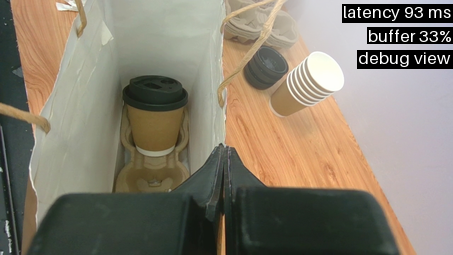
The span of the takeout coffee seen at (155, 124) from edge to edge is 7.1 centimetres.
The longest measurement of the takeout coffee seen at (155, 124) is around 11.8 centimetres.
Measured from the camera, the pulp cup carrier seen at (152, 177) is 34.6 centimetres away.
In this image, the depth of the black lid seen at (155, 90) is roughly 28.5 centimetres.
